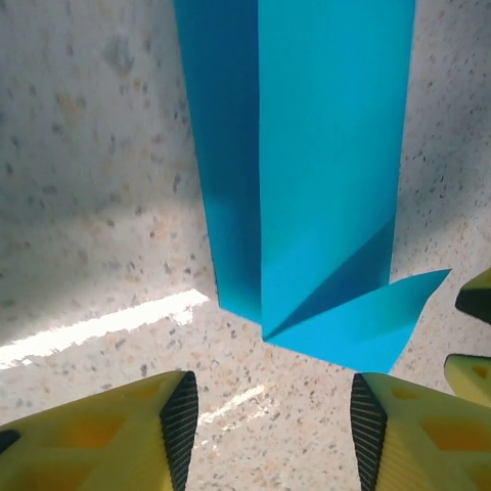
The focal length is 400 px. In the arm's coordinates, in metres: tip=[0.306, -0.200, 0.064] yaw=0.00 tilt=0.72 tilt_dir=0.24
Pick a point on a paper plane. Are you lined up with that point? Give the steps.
Paper plane: at (319, 153)
Going straight down, the gripper lands at: (172, 311)
Gap right in the picture ≈ 0.050 m
Gap up in the picture ≈ 0.049 m
Picture right, in the arm's axes = (cos(yaw), sin(yaw)) = (cos(0.00), sin(0.00)) = (1.000, 0.000)
Picture up, in the arm's axes = (-sin(yaw), cos(yaw)) = (0.000, 1.000)
Move = gap right × picture right + gap up × picture up = 0.050 × (1.000, 0.000) + 0.049 × (0.000, 1.000) = (0.050, 0.049) m
New position = tip + move = (0.306, -0.200) + (0.050, 0.049) = (0.356, -0.151) m
Distance to move = √(0.050² + 0.049²) = 0.070 m
Lined up (within 0.02 m)? 0.070 ≥ 0.02, so no
